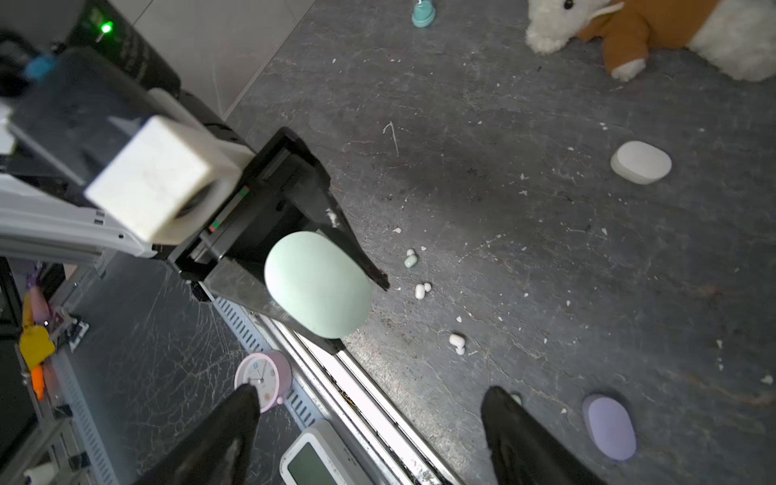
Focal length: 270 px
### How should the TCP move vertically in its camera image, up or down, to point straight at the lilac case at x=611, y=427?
down

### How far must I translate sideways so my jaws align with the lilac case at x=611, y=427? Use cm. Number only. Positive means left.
-27.6

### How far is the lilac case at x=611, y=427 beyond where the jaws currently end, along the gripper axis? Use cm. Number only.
12.3

